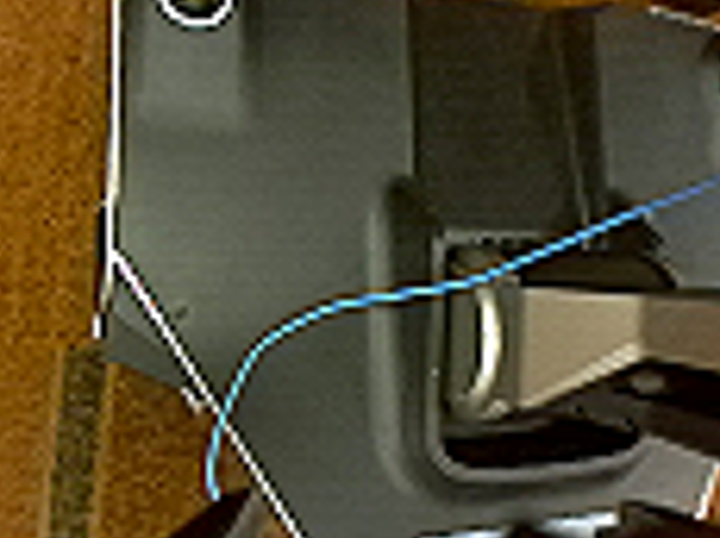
Question: Which one is farther, camera-wise: the pale jointed bar at (698, 340) or point (59, 340)? Answer in a sentence.
Answer: Given the pale jointed bar at (698, 340) and point (59, 340), the farther one from the lens is point (59, 340).

Question: Which one is farther, camera-wise: point (378, 46) or point (159, 503)? Answer in a sentence.
Answer: Given point (378, 46) and point (159, 503), the farther one from the lens is point (159, 503).

Question: Which one is farther, camera-wise: point (216, 365) or point (622, 322)? Answer in a sentence.
Answer: Given point (216, 365) and point (622, 322), the farther one from the lens is point (216, 365).

Question: How far from the camera would you say point (259, 96) is? Answer in a sentence.
Answer: The range from the camera to point (259, 96) is 426 millimetres.

Question: I need to know: is point (228, 165) over 200 millimetres from the camera? Reply YES or NO.
Answer: YES

Question: how far between the pale jointed bar at (698, 340) and point (622, 322)
Answer in a sentence.
Answer: The pale jointed bar at (698, 340) and point (622, 322) sit about 37 millimetres from each other.

